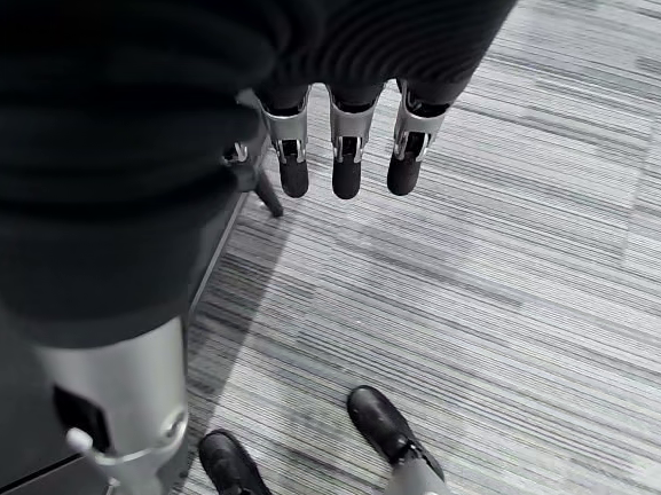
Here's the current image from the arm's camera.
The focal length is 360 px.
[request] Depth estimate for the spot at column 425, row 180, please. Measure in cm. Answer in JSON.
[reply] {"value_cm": 69.3}
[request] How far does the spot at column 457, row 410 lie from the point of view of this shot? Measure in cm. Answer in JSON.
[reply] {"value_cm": 59.4}
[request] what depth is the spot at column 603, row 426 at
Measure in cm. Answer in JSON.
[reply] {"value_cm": 57.8}
